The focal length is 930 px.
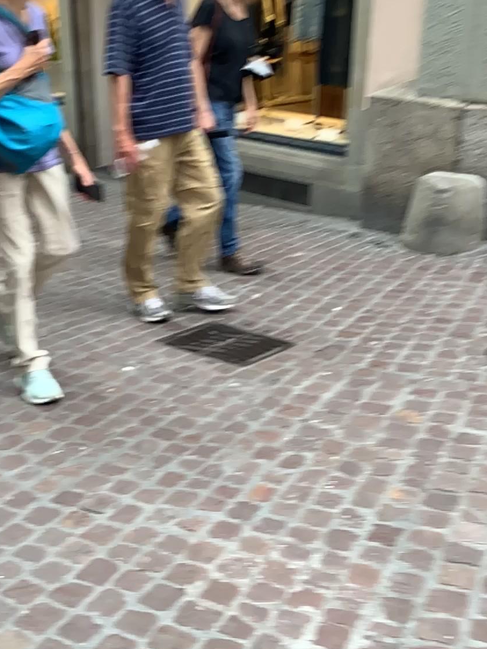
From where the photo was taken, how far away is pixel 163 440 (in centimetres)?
311

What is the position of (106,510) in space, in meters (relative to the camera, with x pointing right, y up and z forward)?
(-0.40, -0.54, 2.68)

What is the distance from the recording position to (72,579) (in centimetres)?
235

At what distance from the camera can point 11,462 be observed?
297cm

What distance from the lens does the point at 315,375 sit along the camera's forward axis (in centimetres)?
365

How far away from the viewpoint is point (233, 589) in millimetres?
2322

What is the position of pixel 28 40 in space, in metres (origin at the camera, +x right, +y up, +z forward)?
(-0.75, 0.99, 3.19)

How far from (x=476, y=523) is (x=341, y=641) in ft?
2.16

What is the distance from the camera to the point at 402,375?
11.9ft

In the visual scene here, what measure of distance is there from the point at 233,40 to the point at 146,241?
1296mm

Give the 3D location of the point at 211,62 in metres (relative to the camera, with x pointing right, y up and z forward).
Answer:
(-0.17, 1.35, 4.76)

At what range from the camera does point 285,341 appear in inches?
158

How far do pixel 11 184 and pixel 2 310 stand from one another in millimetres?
468

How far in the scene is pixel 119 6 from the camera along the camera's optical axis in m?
3.91

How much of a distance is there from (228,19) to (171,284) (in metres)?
1.42

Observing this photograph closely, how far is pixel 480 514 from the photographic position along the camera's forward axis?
2.65m
